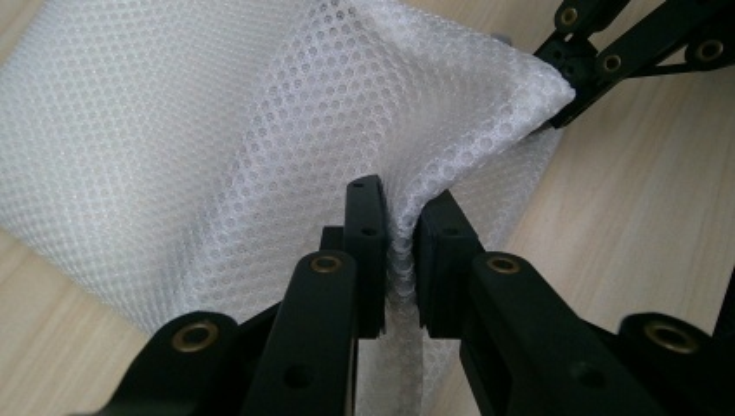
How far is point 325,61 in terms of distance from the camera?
0.126m

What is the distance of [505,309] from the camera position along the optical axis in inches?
2.38

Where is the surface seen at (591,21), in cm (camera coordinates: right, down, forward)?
(7.1, -5.9, 11.8)

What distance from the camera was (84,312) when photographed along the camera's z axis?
14.8 cm

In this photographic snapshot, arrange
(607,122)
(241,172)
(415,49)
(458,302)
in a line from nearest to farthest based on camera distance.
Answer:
(458,302) → (415,49) → (241,172) → (607,122)

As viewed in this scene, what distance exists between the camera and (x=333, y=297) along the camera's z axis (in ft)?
0.212

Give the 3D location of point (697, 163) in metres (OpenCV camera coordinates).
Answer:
(0.141, -0.019, 0.160)

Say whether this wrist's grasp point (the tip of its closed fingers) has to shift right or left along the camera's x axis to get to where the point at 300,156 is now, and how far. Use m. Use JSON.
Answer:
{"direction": "left", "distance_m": 0.034}

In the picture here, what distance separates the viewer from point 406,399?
10.0 centimetres

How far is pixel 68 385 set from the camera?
141 mm

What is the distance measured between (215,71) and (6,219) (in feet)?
0.335

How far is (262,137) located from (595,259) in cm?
13.8

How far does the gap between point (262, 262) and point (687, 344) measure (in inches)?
4.56

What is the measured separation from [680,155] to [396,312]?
15.2 centimetres

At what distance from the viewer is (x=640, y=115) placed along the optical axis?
0.166 m

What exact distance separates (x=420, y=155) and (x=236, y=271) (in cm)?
7.8

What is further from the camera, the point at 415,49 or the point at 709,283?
the point at 709,283

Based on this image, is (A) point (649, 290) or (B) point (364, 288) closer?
(B) point (364, 288)

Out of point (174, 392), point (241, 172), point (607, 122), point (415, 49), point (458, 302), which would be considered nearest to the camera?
point (174, 392)

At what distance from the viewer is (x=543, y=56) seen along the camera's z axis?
12.7 centimetres

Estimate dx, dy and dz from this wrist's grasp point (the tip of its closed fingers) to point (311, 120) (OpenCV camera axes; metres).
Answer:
(-0.030, -0.033, 0.020)

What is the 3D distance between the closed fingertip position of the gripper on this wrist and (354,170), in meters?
0.027

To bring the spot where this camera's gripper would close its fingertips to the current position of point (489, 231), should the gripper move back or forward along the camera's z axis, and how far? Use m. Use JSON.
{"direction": "forward", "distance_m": 0.031}

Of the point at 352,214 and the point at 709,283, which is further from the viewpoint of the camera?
the point at 709,283

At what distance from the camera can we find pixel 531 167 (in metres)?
0.152

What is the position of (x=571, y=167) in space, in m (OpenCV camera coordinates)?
(0.087, -0.018, 0.160)

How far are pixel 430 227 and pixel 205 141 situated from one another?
11.2 cm
